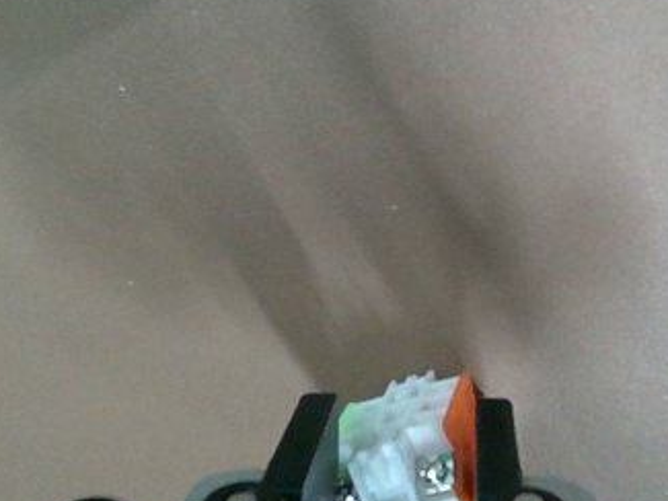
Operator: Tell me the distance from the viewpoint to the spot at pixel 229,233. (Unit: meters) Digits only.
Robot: 0.189
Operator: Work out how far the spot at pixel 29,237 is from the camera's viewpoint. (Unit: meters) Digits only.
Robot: 0.204
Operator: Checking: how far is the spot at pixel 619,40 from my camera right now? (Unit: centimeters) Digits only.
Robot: 15.3
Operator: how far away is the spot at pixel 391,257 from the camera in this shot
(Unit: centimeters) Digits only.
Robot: 18.0
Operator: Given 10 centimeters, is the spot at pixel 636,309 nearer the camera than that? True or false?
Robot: False
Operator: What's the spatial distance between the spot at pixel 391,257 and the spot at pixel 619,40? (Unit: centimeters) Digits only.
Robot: 6.9
